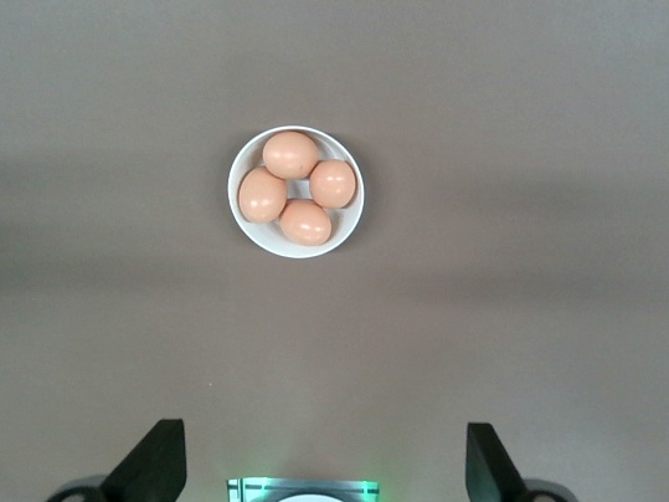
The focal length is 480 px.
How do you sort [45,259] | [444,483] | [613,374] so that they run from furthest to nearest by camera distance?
[444,483], [613,374], [45,259]

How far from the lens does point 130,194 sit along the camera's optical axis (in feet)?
1.58

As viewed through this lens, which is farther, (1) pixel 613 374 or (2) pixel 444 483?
(2) pixel 444 483

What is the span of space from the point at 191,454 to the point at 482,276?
42.0cm

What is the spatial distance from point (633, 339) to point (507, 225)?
21.6cm

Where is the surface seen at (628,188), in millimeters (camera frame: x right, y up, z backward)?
(294, 63, -463)

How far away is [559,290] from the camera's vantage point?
0.51m

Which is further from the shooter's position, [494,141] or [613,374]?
[613,374]

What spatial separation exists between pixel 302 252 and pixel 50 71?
0.28 metres

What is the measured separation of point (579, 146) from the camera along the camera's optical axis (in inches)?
17.66

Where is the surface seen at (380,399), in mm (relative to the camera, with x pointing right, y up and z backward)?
(55, -178, -570)

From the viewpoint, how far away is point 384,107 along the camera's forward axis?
442 millimetres

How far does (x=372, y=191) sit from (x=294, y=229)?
0.09 m

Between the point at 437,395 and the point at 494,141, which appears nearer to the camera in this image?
the point at 494,141

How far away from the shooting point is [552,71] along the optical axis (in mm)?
425

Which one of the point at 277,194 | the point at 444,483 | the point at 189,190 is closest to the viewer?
the point at 277,194

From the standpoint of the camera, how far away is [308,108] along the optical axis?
445 millimetres

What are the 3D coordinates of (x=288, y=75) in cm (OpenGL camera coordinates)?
(-4.1, 15.7, -43.4)

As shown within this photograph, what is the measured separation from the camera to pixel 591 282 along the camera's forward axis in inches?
19.81

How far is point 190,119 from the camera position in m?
0.45

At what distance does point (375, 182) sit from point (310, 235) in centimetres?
8.7

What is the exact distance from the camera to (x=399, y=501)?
0.63 metres

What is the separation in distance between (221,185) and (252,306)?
13.5 centimetres
